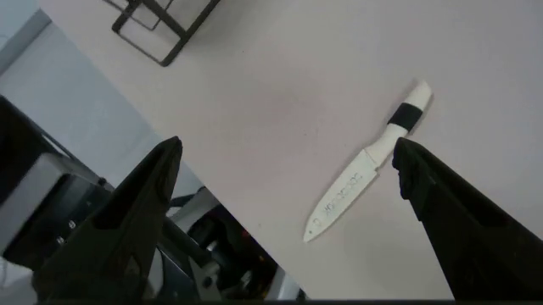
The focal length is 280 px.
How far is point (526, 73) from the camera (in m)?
0.246
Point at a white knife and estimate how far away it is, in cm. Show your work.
Pixel: (359, 174)
Edges: (304, 238), (430, 90)
Size in pixels = √((430 - 304)² + (238 - 90)²) = 194 px
Physical size ≈ 19.5 cm
Distance = focal length · physical size / size in pixels = 280 · 19.5 / 194 = 28.1 cm
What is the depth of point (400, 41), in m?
0.282
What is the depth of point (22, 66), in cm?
150.7
